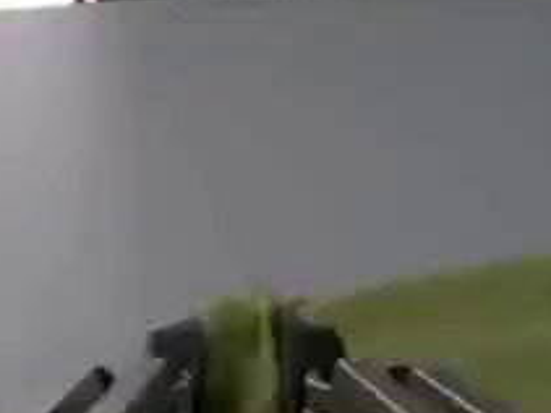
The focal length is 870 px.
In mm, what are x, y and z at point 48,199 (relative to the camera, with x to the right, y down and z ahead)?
(-77, -2, 286)

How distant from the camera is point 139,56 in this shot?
381mm

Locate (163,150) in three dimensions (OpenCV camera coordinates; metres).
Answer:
(-0.042, -0.021, 0.316)

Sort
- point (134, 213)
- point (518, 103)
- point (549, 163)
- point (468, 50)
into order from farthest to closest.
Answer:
1. point (468, 50)
2. point (518, 103)
3. point (549, 163)
4. point (134, 213)

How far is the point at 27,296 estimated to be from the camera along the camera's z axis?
24.6 centimetres

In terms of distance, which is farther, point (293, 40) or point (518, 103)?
point (293, 40)

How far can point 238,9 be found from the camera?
430 mm

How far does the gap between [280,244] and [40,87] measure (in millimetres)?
143

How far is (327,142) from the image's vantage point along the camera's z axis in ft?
1.058

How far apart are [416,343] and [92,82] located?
19.5 centimetres

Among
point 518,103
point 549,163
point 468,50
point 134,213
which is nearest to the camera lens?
point 134,213

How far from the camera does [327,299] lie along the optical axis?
9.65 inches

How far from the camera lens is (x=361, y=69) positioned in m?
0.375

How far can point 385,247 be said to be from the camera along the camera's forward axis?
27.2 cm

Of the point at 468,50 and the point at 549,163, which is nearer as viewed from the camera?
the point at 549,163

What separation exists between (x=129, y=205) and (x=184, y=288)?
4.6 centimetres

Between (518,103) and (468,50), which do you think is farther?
(468,50)

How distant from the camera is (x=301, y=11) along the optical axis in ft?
1.405

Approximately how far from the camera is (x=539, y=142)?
0.326m

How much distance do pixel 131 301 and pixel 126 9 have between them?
225mm

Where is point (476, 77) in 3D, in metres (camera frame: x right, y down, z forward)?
(0.084, -0.055, 0.370)

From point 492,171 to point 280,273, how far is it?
95 millimetres
